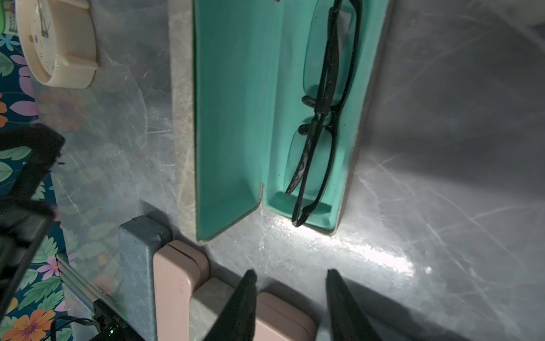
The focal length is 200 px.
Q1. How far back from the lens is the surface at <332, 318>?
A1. Around 6.9 cm

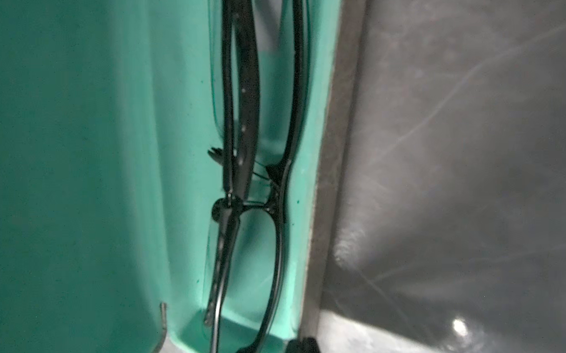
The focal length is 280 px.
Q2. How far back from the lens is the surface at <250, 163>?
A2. Around 8.4 cm

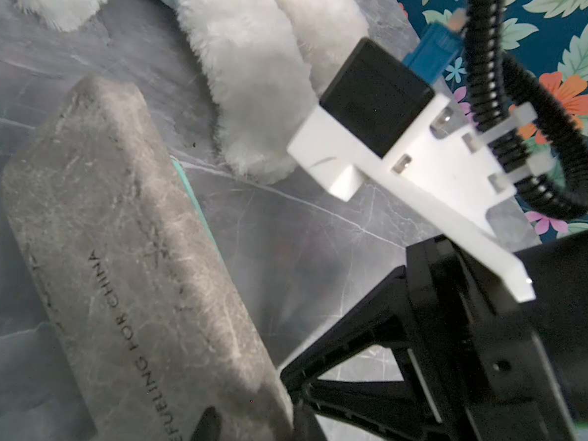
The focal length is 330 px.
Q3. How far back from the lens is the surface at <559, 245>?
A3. Around 11.3 cm

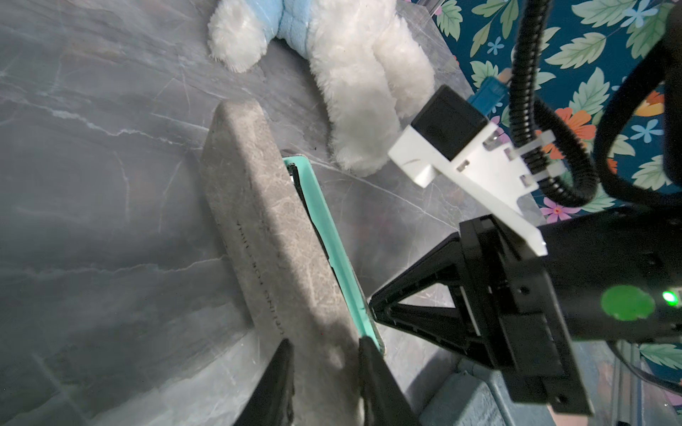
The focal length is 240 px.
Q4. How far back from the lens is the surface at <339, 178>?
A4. Around 23.0 cm

